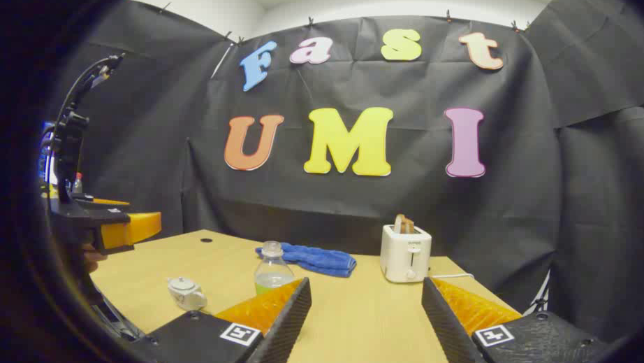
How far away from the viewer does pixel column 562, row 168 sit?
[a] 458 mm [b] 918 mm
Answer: a
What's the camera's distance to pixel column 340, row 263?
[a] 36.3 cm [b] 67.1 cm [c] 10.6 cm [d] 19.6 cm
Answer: b
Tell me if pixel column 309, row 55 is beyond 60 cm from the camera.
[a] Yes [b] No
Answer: a
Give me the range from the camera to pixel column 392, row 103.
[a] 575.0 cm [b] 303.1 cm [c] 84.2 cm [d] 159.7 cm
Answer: c
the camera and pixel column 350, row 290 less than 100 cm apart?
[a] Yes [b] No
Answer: a
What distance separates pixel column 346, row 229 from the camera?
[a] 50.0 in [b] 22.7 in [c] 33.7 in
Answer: c
